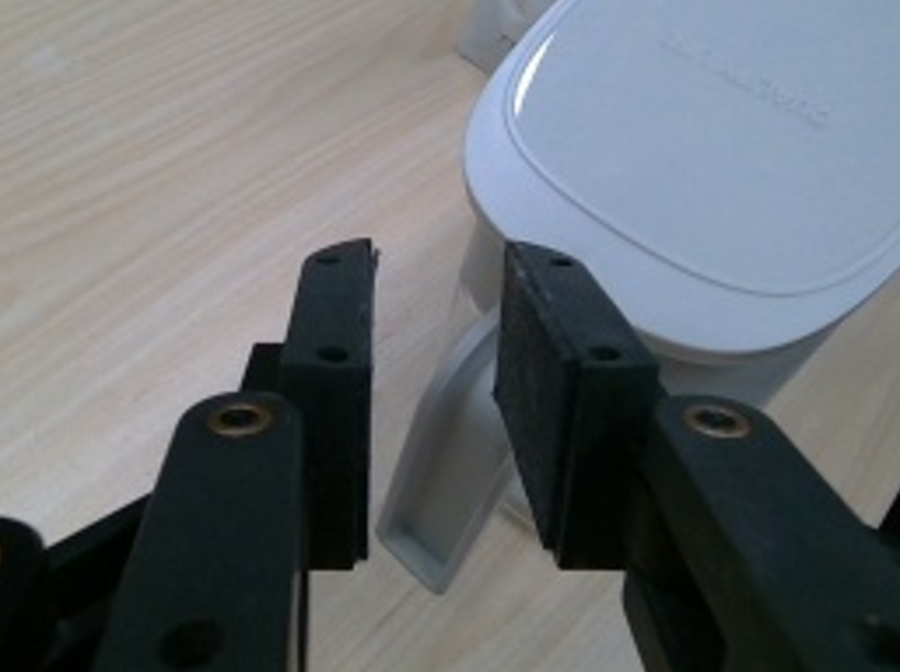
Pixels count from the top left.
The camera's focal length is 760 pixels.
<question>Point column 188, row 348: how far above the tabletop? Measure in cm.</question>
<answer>0.0</answer>
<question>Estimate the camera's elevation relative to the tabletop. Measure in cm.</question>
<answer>20.2</answer>
